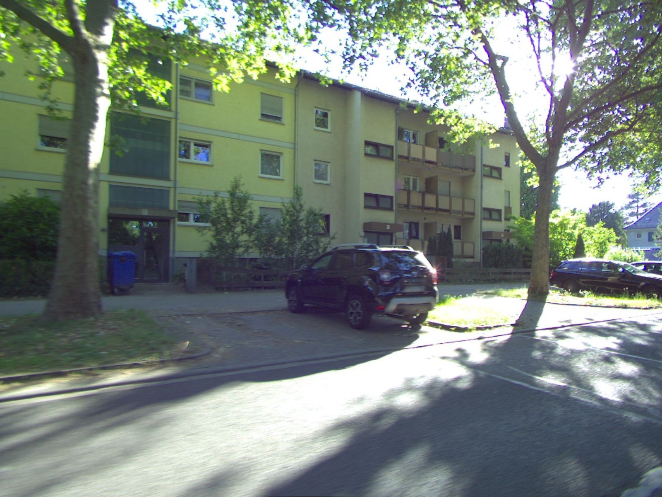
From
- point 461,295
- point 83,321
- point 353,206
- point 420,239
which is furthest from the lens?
point 420,239

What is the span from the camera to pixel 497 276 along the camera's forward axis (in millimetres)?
23075

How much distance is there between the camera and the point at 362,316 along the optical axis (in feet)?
25.9

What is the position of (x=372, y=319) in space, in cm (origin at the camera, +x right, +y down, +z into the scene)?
(91, 152, 914)

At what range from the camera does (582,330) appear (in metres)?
8.43

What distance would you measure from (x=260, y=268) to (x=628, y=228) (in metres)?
73.0

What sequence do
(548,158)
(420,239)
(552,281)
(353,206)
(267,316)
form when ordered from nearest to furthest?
(267,316), (548,158), (552,281), (353,206), (420,239)

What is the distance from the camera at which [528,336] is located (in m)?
7.78

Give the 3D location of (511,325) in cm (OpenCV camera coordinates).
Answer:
(382, 158, 886)

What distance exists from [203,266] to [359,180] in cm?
1089

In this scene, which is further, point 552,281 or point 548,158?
point 552,281

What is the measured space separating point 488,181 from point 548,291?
14.5m

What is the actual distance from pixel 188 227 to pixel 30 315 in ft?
36.9

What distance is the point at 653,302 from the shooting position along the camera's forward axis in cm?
1342

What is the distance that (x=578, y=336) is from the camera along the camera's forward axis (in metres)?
7.89

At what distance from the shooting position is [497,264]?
2401cm

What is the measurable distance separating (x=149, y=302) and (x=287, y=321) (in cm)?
423

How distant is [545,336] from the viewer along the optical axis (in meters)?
7.71

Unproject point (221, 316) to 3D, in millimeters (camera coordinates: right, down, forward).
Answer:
(-2423, 1447, 8884)

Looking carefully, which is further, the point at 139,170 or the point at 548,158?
the point at 139,170

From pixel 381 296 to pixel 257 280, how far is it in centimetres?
800

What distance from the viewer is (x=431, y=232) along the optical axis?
25.7 metres

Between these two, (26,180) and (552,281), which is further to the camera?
(552,281)
